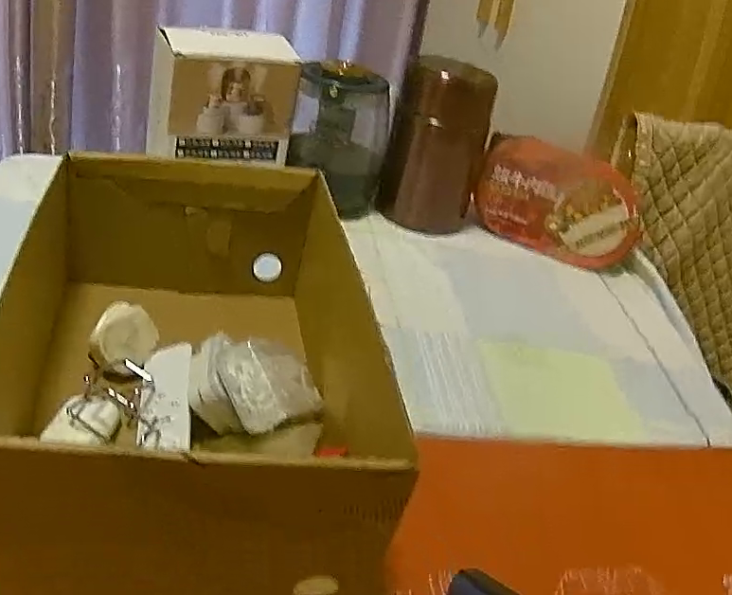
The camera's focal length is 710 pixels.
What is the depth value of the red printed sheet at <572, 513>?
[A] 11.7in [B] 6.9in [C] 4.0in [D] 20.0in
=> [D] 20.0in
please estimate depth for the open cardboard box at <184, 527>
[A] 12.3in [B] 18.3in
=> [A] 12.3in
Need to know if the surface at <483, 273> is further from the camera than the surface at <730, 427>.
[A] No [B] Yes
=> [B] Yes
